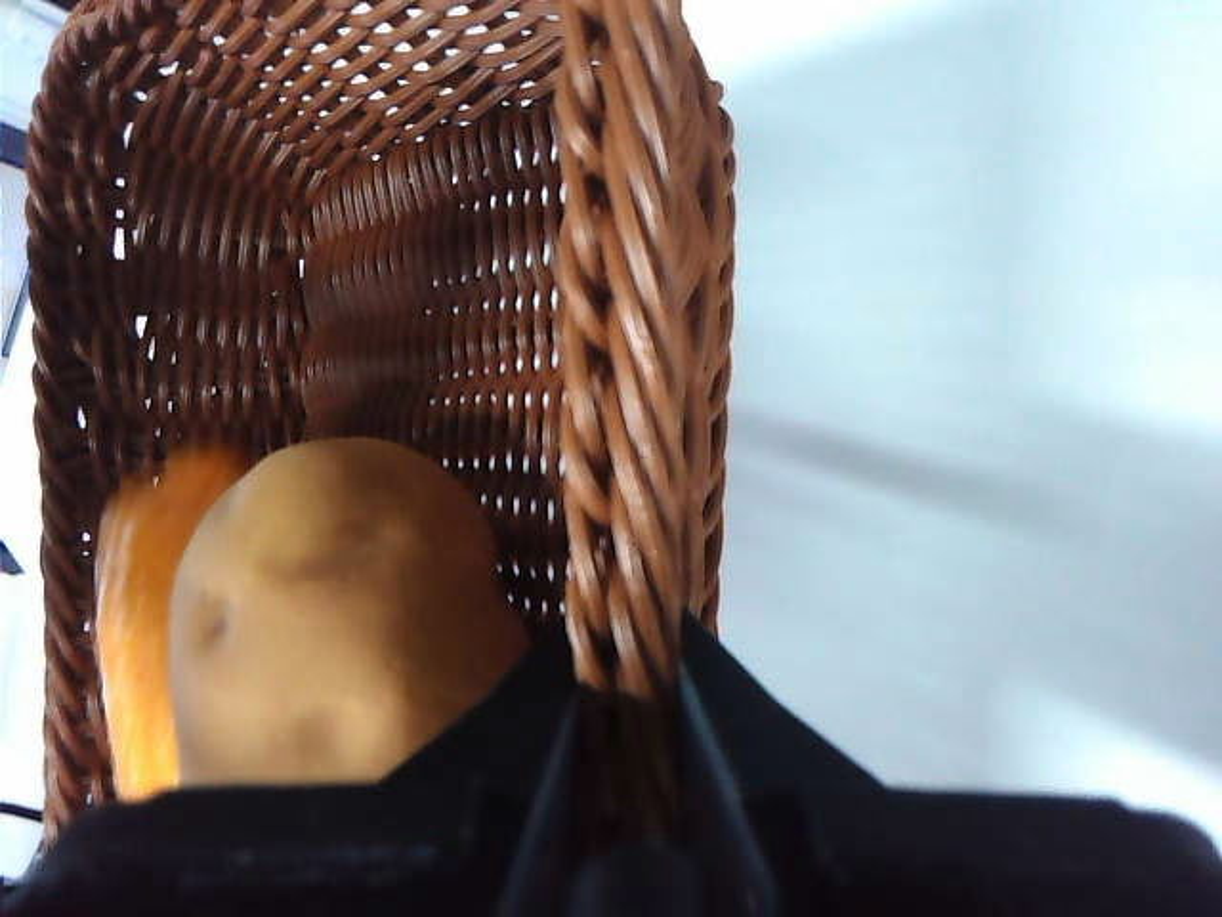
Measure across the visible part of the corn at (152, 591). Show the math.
True size ≈ 8.0 cm
Opposite edges: (113, 776), (182, 453)
Size in the image = √((182 − 113)² + (776 − 453)²) = 330 px
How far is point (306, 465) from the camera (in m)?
0.167
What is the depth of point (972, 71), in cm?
25.6
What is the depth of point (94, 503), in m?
0.217
